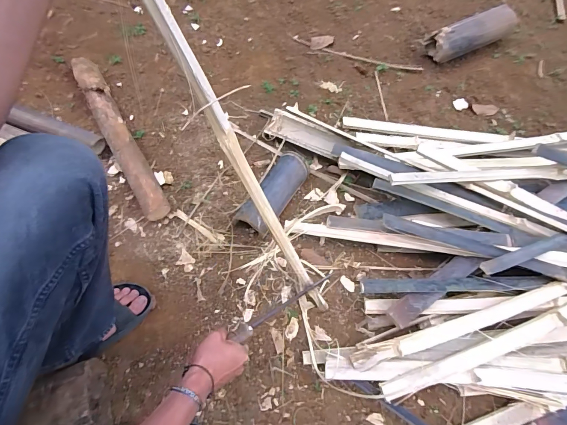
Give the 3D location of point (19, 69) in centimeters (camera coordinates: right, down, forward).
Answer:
(-23.0, -12.5, 27.5)

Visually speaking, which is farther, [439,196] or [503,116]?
[503,116]

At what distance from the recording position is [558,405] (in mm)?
678

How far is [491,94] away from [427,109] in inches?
9.84

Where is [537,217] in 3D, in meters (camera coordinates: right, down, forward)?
(0.594, 0.011, 0.804)

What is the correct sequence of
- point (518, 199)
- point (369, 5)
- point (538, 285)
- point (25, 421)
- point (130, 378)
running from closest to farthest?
point (25, 421) → point (130, 378) → point (538, 285) → point (518, 199) → point (369, 5)

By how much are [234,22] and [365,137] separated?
64.9cm

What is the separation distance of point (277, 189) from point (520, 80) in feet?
3.171

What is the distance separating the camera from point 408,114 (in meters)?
1.060

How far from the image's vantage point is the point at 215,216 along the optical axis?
2.733 ft

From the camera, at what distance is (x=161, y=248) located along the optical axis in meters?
0.779

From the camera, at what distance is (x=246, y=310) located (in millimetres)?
742

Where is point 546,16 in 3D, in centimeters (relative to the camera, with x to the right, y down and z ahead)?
(100.2, -75.3, 131.1)

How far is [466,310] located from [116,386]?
74.6cm

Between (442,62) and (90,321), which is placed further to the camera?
(442,62)

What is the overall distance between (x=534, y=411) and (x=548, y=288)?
25.1cm

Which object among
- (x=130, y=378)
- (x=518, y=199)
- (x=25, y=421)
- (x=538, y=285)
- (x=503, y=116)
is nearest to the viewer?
(x=25, y=421)

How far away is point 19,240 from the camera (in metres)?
0.341

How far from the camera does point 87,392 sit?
528 mm

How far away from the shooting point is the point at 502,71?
3.863ft

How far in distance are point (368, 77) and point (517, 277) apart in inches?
29.47

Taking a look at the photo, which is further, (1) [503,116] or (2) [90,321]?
(1) [503,116]

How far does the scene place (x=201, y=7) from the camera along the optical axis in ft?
3.972
